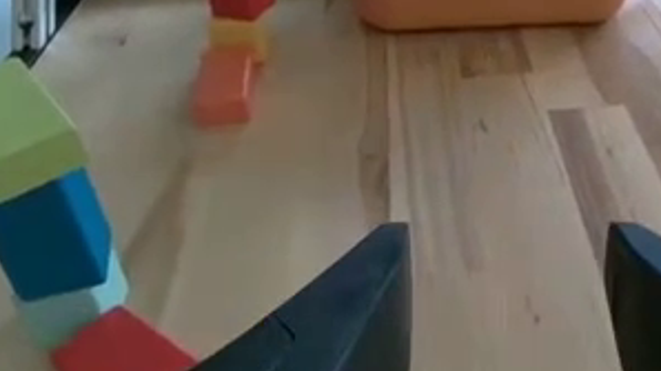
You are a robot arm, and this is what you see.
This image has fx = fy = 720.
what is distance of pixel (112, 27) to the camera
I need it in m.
0.53 m.
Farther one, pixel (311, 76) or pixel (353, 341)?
Pixel (311, 76).
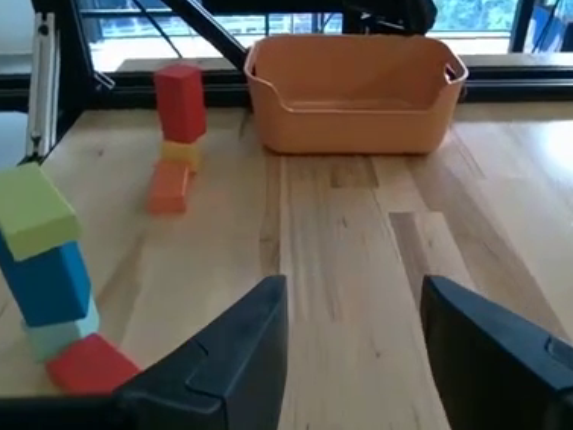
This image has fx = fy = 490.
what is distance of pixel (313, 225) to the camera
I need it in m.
0.39 m.
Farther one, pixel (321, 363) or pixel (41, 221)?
Pixel (321, 363).
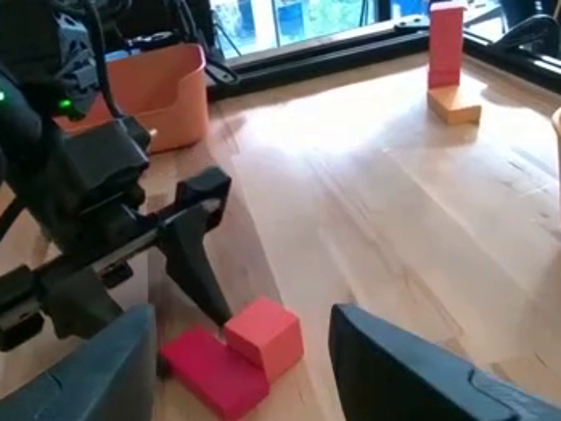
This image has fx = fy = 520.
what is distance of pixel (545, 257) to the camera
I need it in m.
0.35 m.
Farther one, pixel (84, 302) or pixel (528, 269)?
Pixel (528, 269).
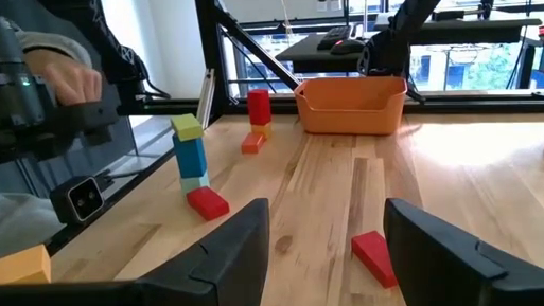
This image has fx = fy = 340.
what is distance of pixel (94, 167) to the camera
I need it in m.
2.58 m.
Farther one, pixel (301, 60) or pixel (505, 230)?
Pixel (301, 60).
